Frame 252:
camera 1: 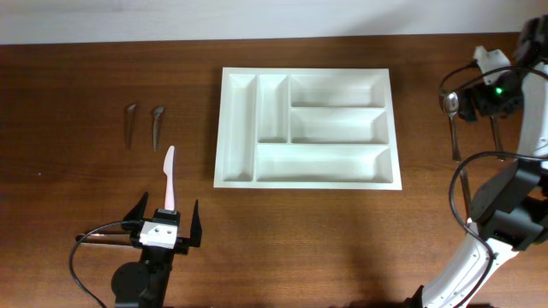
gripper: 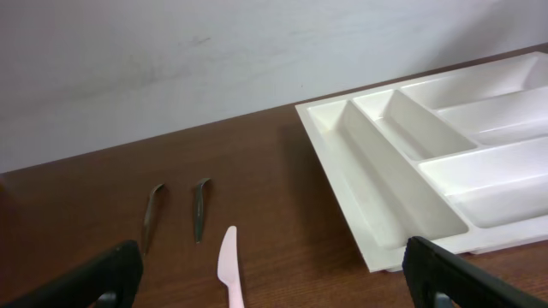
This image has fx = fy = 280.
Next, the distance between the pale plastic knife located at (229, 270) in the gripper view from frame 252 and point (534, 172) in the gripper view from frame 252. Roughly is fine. I get 0.36 metres.
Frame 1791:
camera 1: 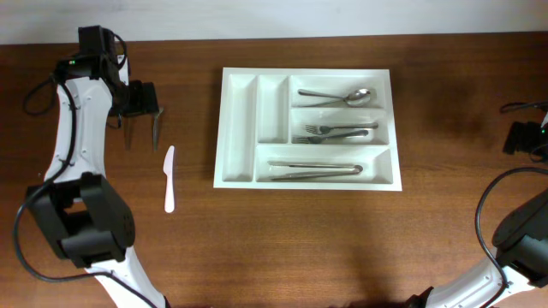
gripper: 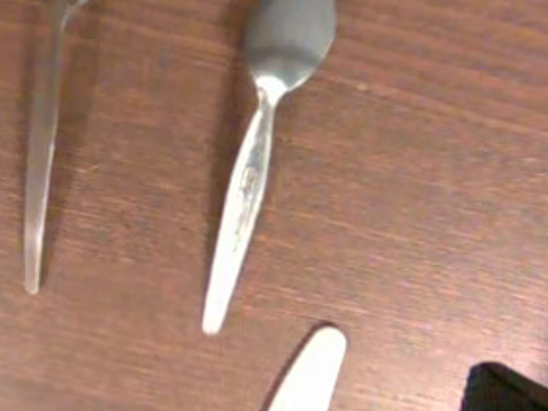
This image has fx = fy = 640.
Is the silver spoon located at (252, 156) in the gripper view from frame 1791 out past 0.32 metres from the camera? no
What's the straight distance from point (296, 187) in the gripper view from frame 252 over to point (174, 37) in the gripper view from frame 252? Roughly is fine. ~0.37 metres
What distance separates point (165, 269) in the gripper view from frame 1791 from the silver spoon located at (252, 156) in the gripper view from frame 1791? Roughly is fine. 0.05 metres
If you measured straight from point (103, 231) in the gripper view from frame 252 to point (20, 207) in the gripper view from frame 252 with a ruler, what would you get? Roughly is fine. Roughly 0.22 metres in a straight line.
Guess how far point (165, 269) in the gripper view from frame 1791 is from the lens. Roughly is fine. Roughly 0.23 metres.
